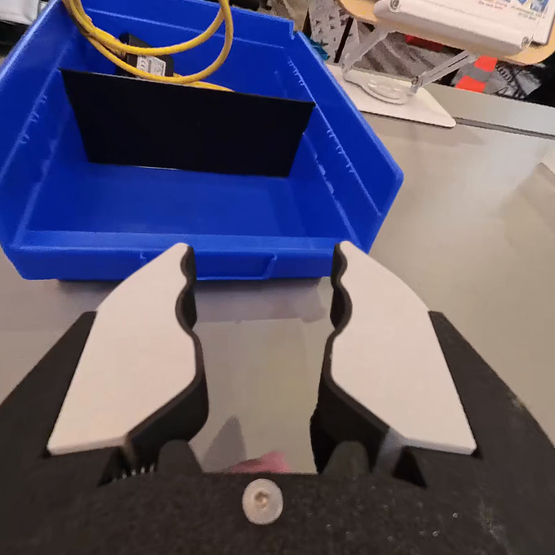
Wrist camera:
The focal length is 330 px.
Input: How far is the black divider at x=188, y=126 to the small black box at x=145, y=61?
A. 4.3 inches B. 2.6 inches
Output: A.
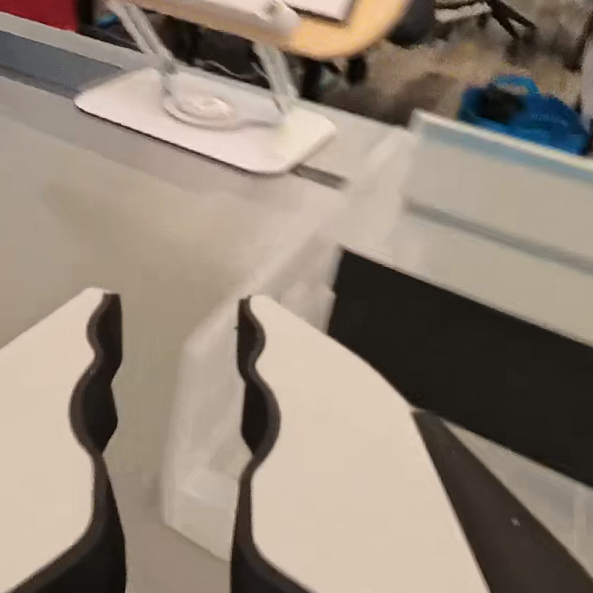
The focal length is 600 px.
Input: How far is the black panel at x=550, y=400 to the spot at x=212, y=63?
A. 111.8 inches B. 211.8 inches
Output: A.
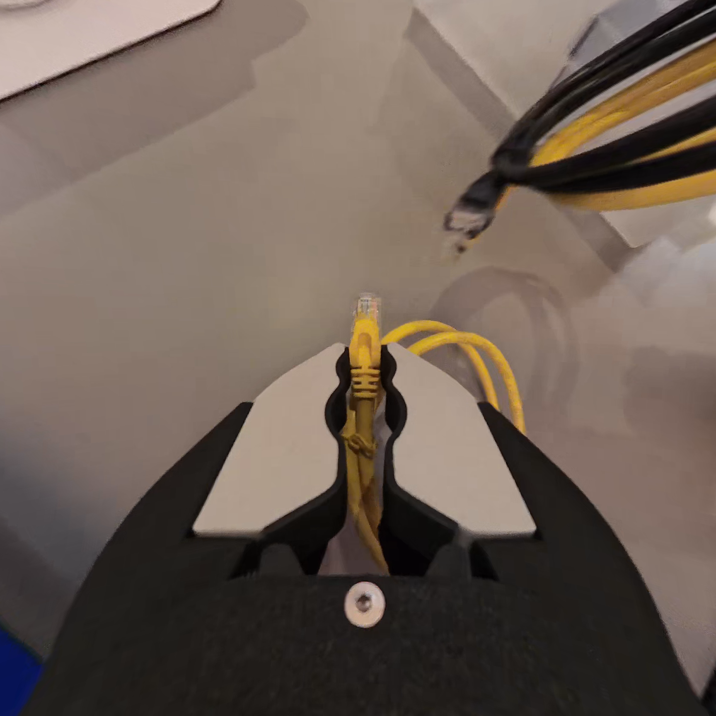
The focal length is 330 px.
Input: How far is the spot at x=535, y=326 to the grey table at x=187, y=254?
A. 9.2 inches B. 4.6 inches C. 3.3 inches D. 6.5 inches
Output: A.
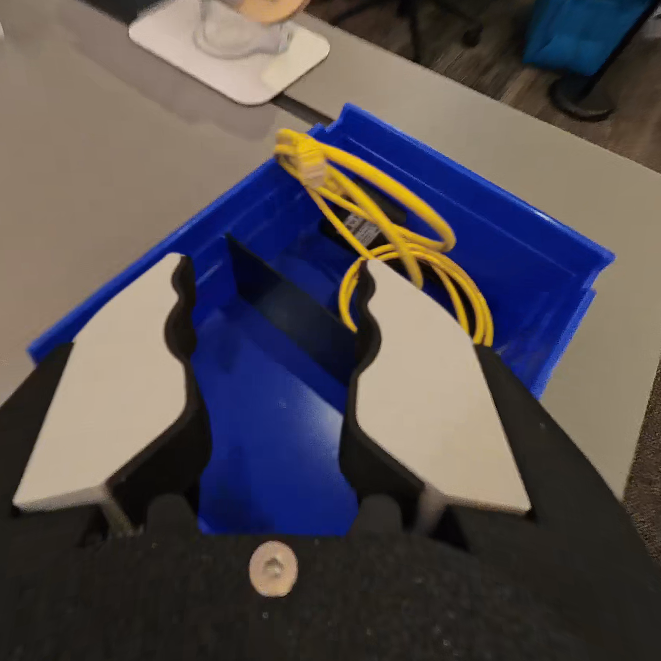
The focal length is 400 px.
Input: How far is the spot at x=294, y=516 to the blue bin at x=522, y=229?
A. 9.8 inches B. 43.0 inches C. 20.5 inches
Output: A.
